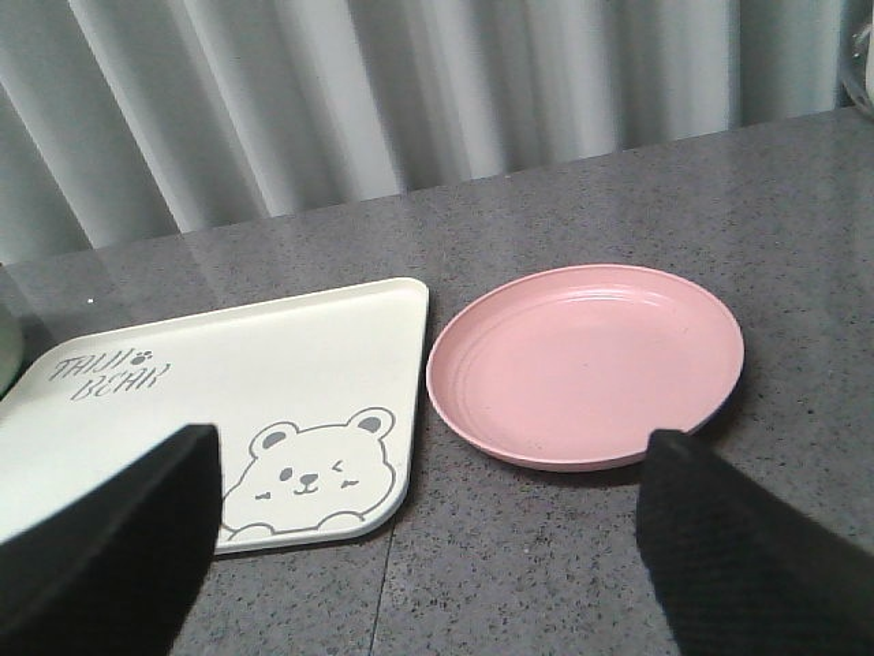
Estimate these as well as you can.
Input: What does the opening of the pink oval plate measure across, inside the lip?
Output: 18 centimetres
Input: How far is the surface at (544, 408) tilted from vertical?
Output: 89°
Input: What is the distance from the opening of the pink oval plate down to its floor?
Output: 2 centimetres
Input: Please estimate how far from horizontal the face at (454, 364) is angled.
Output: 39°
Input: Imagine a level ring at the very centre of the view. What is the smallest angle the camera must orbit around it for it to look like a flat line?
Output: 33°
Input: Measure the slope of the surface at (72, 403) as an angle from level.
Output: 1°
